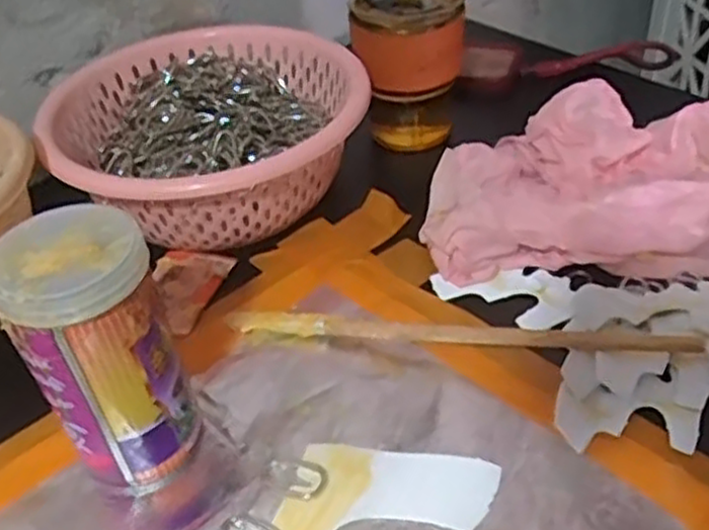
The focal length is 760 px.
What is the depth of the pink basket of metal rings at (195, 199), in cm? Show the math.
Edge pixels: (33, 121), (361, 121)
True span: about 24.0 cm
Span in pixels = 361 - 33 = 328 px
Depth = focal length * true span / span in pixels = 760 * 24.0 / 328 = 55.6 cm
